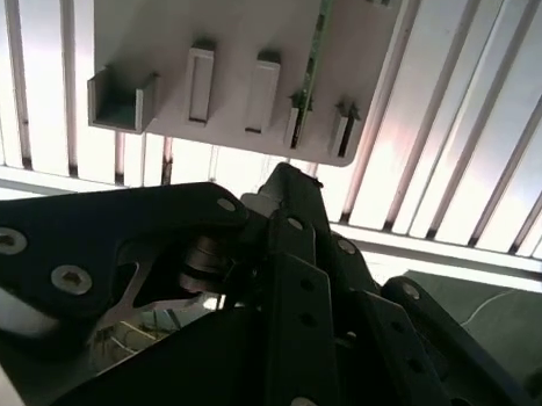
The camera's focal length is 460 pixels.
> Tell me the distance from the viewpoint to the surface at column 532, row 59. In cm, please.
It's about 33.5 centimeters away.
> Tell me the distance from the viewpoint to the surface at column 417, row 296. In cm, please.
It's about 12.3 centimeters away.
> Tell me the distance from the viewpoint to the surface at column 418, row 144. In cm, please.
It's about 37.2 centimeters away.
